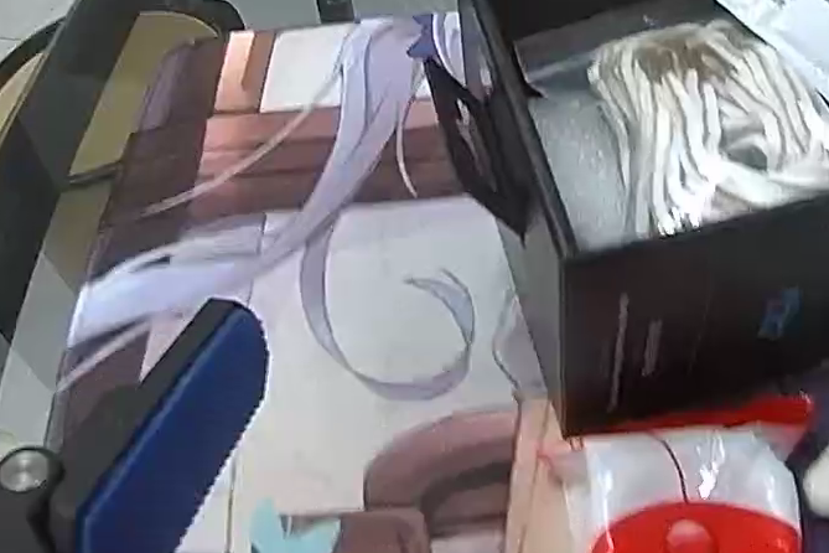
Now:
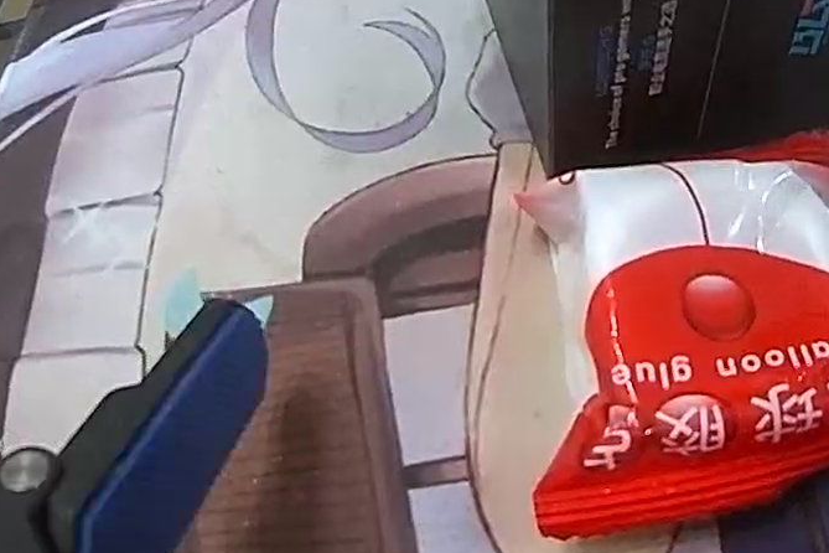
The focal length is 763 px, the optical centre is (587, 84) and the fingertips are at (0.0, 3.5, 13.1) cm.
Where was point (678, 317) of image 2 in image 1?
out of view
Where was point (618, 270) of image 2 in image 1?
[615, 524]
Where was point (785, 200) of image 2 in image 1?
[748, 459]
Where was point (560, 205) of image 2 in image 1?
[570, 462]
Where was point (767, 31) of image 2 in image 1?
[739, 322]
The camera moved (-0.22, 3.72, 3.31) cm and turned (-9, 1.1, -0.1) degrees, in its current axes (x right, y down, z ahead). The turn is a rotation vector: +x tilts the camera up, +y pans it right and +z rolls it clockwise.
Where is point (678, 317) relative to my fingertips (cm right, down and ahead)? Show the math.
Same point in image 1: out of view, so can't triangulate
Depth by eye ≈ 11.0 cm
Right of the camera ≈ 1.4 cm
Down from the camera ≈ 3.5 cm
From the fingertips = (right, down, depth) − fingertips = (1.4, 3.5, 11.0) − (0.0, 3.5, 13.1) = (1.4, 0.0, -2.1) cm
Between the fingers? yes
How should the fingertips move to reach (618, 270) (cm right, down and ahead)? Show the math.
Same point in image 1: (615, 524)
Lens distortion: too large to triangulate
Depth by eye ≈ 11.4 cm
Right of the camera = (x − centre x) × depth / focal length = (618 − 587) × 11.4 / 763 = 0.5 cm
Down from the camera = (y − centre y) × depth / focal length = (270 − 84) × 11.4 / 763 = 2.8 cm
From the fingertips = (right, down, depth) − fingertips = (0.5, 2.8, 11.4) − (0.0, 3.5, 13.1) = (0.5, -0.7, -1.7) cm
Between the fingers? maybe
